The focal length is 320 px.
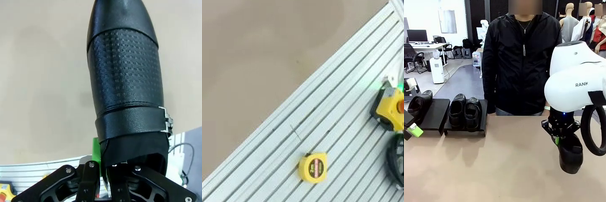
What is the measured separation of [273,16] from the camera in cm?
46.5

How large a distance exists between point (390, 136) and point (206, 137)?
0.544 m

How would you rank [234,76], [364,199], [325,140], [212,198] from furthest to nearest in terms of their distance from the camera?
[364,199] → [325,140] → [212,198] → [234,76]

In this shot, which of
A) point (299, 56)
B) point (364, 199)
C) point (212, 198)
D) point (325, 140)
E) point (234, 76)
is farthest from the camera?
point (364, 199)

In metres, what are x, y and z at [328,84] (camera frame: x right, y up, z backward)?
(0.055, 0.036, -0.700)

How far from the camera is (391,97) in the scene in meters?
0.745

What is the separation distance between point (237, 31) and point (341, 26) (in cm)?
19.5

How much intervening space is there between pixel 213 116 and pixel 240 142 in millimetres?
50

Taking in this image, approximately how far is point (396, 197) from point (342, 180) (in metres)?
0.209

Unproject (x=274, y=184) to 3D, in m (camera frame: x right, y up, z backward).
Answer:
(-0.052, -0.159, -0.603)

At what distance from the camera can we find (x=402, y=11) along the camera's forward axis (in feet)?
2.931

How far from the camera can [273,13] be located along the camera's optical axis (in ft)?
1.527

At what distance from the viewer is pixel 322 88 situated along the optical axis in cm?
68.8

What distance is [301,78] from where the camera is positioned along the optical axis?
1.592 ft

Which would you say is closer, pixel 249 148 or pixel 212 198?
pixel 212 198

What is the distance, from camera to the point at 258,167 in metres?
0.585

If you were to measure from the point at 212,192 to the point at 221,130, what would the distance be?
18.1cm

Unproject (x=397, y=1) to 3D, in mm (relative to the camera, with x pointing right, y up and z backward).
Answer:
(274, 288, -884)

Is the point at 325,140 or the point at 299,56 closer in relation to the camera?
the point at 299,56

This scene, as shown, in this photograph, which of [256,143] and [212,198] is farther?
[256,143]

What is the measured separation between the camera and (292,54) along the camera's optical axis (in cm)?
47.8

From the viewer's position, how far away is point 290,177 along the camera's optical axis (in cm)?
62.6

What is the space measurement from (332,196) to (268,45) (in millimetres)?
385
